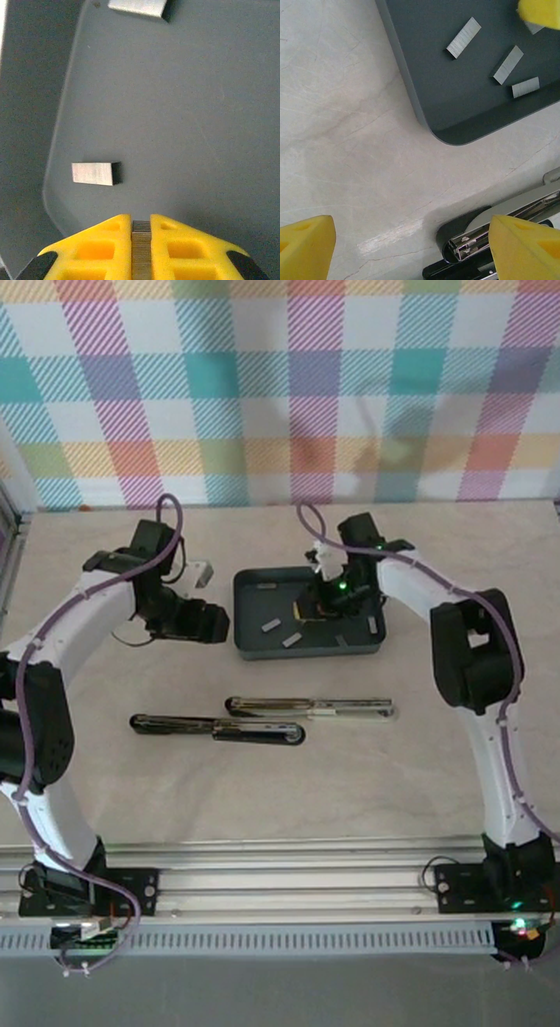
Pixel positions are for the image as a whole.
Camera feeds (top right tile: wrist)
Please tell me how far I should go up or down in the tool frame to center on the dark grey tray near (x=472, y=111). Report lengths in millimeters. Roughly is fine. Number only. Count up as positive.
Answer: 5
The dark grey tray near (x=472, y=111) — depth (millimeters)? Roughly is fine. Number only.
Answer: 210
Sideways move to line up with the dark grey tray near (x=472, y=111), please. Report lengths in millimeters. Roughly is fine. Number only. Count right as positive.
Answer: 56
